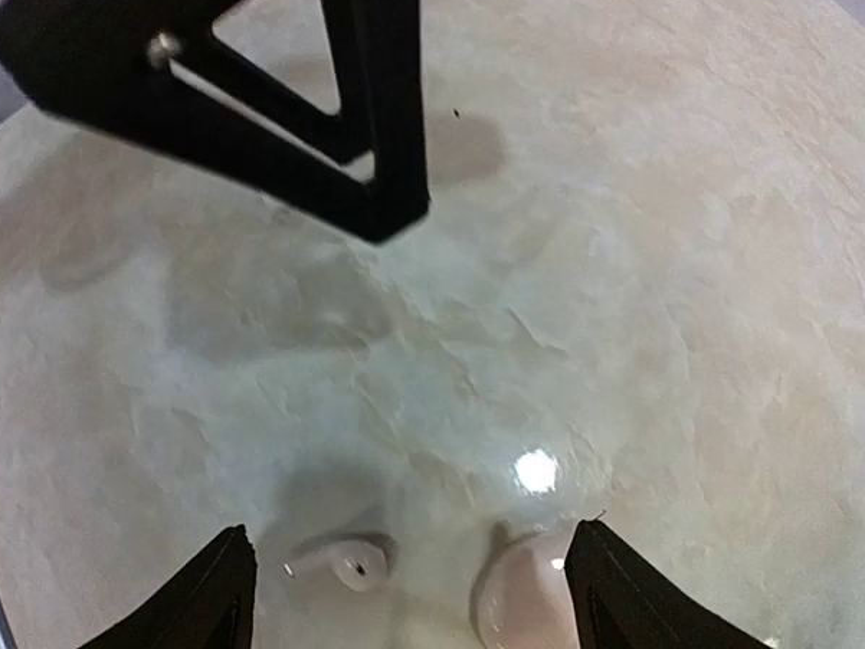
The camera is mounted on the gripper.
In the gripper's own frame, where vertically is the white earbud near (357, 561) compared with the gripper's line of pointing?
Looking through the wrist camera, the vertical separation between the gripper's forward line and the white earbud near (357, 561) is 53mm down.

Is it a move to the right to line the TCP up with the white earbud near (357, 561)?
nope

